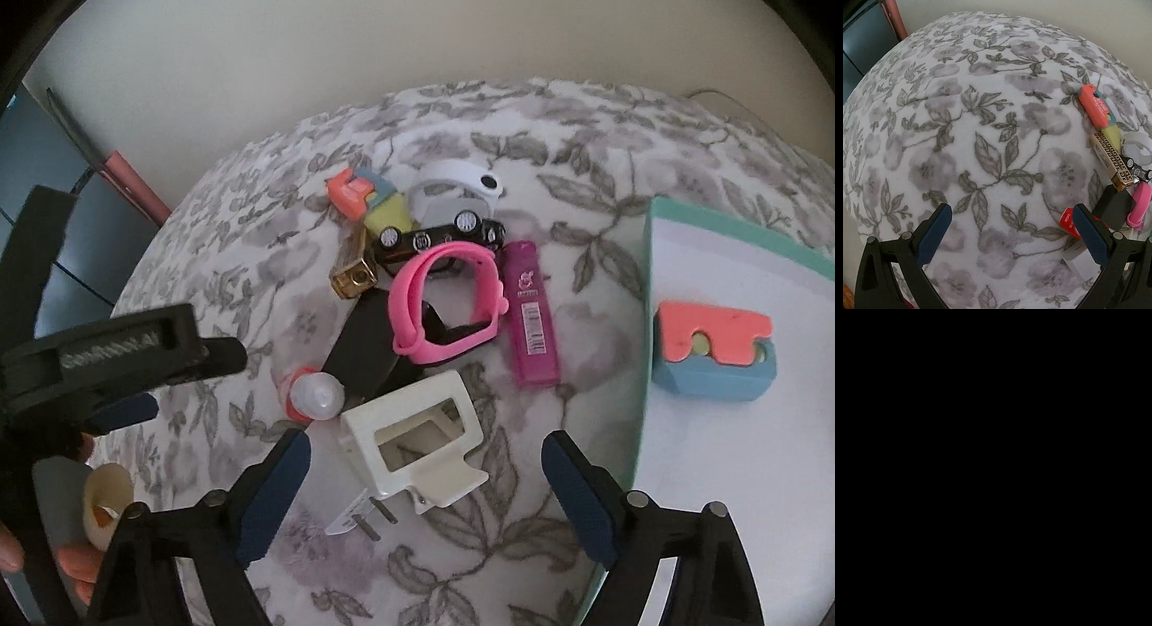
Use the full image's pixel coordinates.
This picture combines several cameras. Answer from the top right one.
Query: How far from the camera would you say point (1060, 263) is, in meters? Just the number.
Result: 0.122
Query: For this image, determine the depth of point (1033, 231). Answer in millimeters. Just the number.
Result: 139
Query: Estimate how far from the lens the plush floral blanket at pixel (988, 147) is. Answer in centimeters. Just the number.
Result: 17.2
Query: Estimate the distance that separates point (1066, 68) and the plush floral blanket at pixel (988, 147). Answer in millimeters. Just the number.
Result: 199
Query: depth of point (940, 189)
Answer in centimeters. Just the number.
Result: 16.1
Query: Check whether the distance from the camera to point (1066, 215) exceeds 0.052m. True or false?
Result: True.
